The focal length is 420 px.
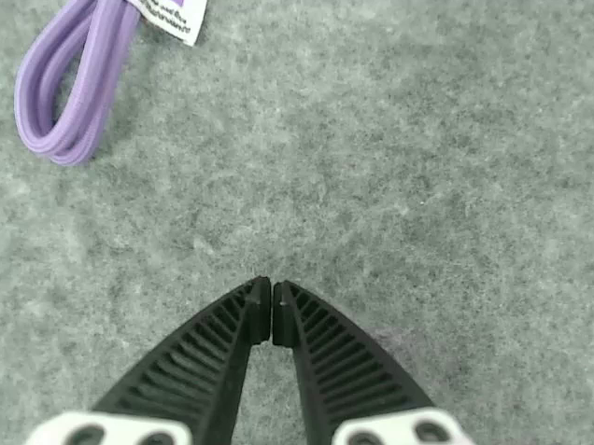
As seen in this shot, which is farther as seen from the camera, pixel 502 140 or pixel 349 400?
pixel 502 140

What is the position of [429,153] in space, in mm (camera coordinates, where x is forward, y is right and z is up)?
(141, 44, 23)

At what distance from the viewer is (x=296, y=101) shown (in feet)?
0.46

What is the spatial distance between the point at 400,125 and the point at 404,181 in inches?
0.76

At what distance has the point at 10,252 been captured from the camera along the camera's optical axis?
13.2 cm

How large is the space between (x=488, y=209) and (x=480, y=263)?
0.060 ft

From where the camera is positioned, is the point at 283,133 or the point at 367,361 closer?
the point at 367,361

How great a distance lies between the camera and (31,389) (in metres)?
0.13

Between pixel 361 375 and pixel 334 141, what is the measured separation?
0.08m

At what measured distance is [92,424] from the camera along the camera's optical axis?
71 mm

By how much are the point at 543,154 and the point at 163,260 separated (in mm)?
131

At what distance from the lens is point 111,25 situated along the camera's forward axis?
0.13m

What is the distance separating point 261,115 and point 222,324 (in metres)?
0.07

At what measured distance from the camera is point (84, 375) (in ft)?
0.42

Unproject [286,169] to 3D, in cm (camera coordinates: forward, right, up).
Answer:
(13.8, -0.4, 1.7)

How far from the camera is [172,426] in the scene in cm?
7.1

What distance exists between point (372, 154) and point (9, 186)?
0.12 m

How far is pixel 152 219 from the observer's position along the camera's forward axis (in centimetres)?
13.5

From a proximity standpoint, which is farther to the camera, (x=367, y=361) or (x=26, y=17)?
(x=26, y=17)

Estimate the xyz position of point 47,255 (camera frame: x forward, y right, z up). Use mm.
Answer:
(133, -77, -10)

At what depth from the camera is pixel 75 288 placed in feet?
0.43
